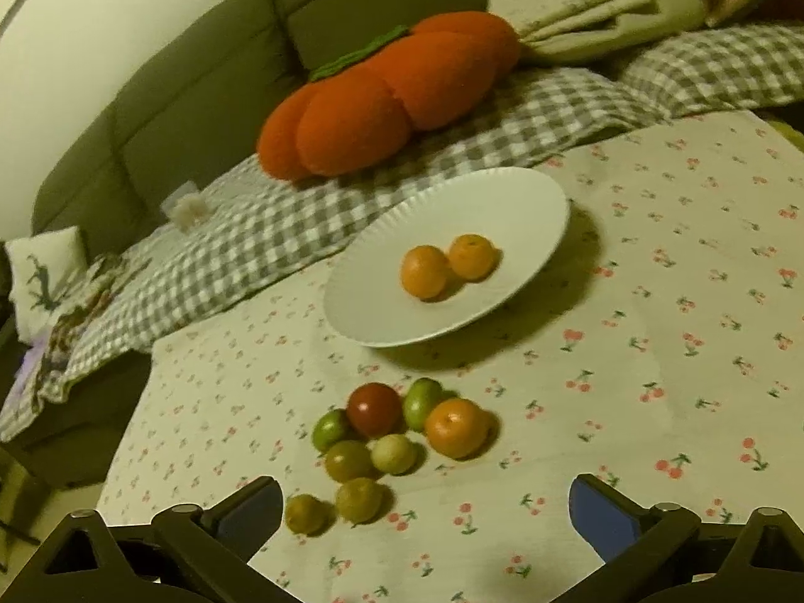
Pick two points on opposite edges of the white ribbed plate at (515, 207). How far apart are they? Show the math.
Physical span ~ 20.3 cm
Edge pixels: (328, 320), (563, 193)
Span in the image = sqrt((563 - 328)**2 + (320 - 193)**2) = 267 px
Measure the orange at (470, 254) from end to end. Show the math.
Physical span ~ 3.7 cm
Edge pixels: (453, 241), (491, 271)
Span in the image = sqrt((491 - 453)**2 + (271 - 241)**2) = 48 px
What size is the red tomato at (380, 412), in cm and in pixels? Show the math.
Physical span ~ 3.6 cm
Edge pixels: (350, 396), (398, 422)
Span in the image = sqrt((398 - 350)**2 + (422 - 396)**2) = 55 px
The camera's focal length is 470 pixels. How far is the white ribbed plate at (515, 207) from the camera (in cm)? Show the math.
Distance from the camera = focal length * physical span / span in the image = 470 * 20.3 / 267 = 35.7 cm
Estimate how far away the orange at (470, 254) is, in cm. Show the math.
Distance from the camera = focal length * physical span / span in the image = 470 * 3.7 / 48 = 36.2 cm
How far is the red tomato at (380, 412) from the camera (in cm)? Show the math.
Distance from the camera = focal length * physical span / span in the image = 470 * 3.6 / 55 = 30.8 cm
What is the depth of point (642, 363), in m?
0.247
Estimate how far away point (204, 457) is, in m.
0.393
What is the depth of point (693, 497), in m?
0.188
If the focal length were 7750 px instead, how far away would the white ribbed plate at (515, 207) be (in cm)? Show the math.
Distance from the camera = focal length * physical span / span in the image = 7750 * 20.3 / 267 = 589.2 cm
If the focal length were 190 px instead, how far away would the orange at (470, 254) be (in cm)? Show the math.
Distance from the camera = focal length * physical span / span in the image = 190 * 3.7 / 48 = 14.6 cm
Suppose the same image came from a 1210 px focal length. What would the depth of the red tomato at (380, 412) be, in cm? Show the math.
Distance from the camera = focal length * physical span / span in the image = 1210 * 3.6 / 55 = 79.2 cm
